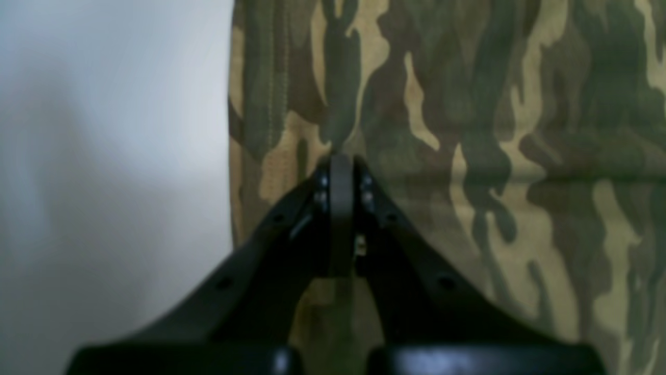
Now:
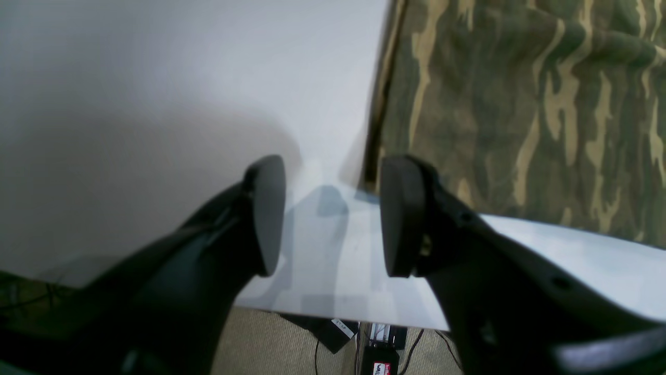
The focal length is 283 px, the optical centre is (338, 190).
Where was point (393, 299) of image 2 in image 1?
out of view
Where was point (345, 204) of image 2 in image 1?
out of view
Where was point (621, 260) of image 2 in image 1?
out of view
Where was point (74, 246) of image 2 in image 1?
out of view
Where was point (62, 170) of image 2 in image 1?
out of view
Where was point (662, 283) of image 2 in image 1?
out of view
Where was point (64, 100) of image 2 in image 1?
out of view
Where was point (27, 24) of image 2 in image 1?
out of view
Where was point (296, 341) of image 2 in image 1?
out of view
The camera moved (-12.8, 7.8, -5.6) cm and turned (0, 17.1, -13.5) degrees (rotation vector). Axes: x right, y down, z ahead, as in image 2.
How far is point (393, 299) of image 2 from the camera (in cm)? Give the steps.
Same point in image 1: out of view, so can't triangulate
Depth ≈ 14.7 cm
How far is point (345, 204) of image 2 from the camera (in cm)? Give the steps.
Same point in image 1: out of view, so can't triangulate
Depth ≈ 14.4 cm
